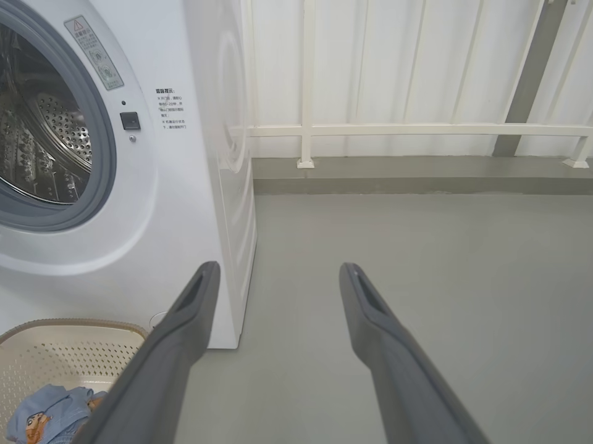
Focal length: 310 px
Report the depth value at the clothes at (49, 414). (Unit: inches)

Approx. 14.6in.

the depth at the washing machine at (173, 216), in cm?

Approx. 40.5cm.

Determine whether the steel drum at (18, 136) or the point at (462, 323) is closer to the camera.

The steel drum at (18, 136).

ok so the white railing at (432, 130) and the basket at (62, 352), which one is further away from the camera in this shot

The white railing.

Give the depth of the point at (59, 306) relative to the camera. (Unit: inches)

Approx. 19.6in.

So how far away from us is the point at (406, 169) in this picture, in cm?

Approx. 117.2cm.

